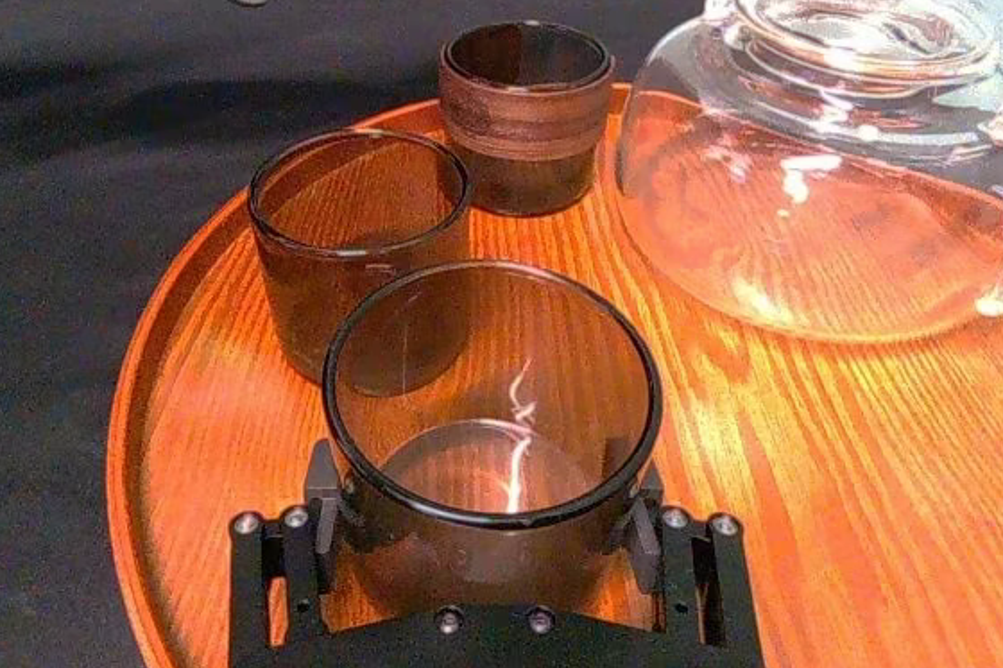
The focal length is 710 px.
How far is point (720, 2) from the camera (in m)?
0.257
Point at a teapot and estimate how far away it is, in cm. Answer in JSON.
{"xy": [828, 153], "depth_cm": 20.5}
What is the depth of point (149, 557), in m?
0.176
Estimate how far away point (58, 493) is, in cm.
20.0
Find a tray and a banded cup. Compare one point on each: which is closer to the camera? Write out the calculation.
Tray: at (882, 475), depth ≈ 19.8 cm
Banded cup: at (523, 115), depth ≈ 26.8 cm
Comparison: 19.8 < 26.8
Answer: tray
